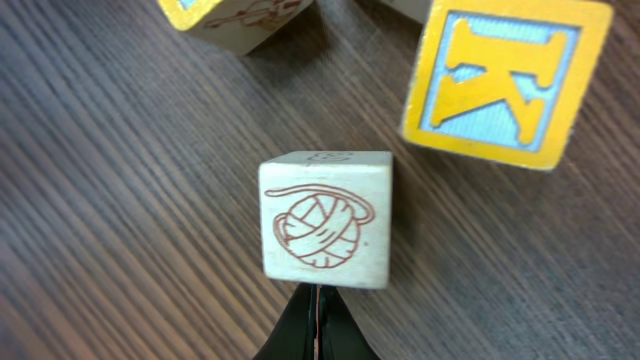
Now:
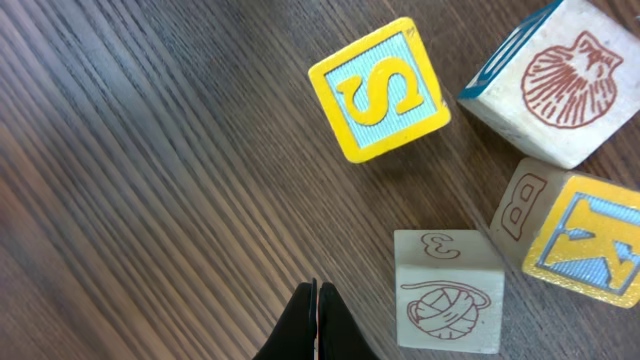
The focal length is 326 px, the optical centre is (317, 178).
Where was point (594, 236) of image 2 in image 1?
[485, 71]
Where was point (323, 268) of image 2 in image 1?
[223, 211]
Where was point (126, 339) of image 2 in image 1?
[38, 328]
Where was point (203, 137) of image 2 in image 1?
[80, 73]
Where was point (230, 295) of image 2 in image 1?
[133, 259]
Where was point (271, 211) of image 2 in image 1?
[159, 149]
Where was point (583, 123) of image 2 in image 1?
out of view
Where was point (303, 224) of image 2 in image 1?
[194, 160]
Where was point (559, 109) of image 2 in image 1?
out of view
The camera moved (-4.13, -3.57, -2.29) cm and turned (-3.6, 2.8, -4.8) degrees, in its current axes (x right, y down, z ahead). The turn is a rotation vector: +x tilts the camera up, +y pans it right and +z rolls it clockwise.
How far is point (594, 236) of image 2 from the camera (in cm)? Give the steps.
In image 1: (485, 71)
Lens distortion: small
With the camera's turn undone = (485, 71) rotated by (3.6, -2.8, 4.8) degrees = (478, 65)
Parallax in y = 65 − 236 = -171 px
Pixels from centre = 65 − 178 = -113 px
Depth = (focal length × move down − pixels from centre × move ahead) ÷ parallax = (326 × (-3.57) − (-113) × (-2.29)) ÷ (-171) = (-1163.82 − 258.77) ÷ (-171) = -1422.59 ÷ (-171) = 8.3 cm
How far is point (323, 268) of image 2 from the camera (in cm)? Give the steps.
In image 1: (223, 211)
Lens distortion: small
With the camera's turn undone = (223, 211) rotated by (3.6, -2.8, 4.8) degrees = (204, 182)
Parallax in x = 204 − 323 = -119 px
Pixels from centre = 204 − 317 = -113 px
Depth = (focal length × move right − pixels from centre × move ahead) ÷ parallax = (326 × (-4.13) − (-113) × (-2.29)) ÷ (-119) = (-1346.38 − 258.77) ÷ (-119) = -1605.15 ÷ (-119) = 13.5 cm
